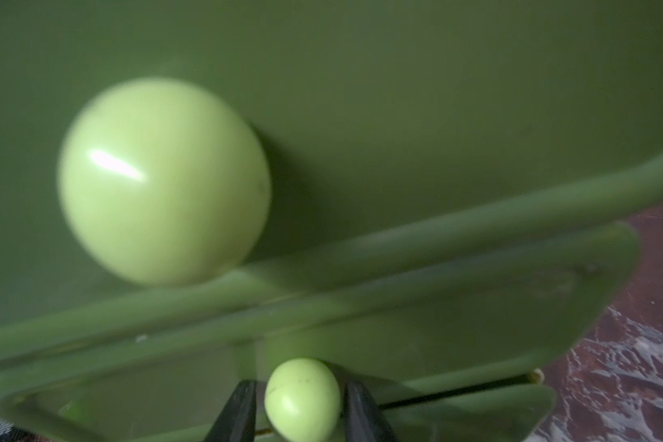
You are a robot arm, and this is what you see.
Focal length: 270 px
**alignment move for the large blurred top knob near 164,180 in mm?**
19 left, 78 up

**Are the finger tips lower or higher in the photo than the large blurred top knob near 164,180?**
lower

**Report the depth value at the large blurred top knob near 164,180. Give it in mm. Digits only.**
37

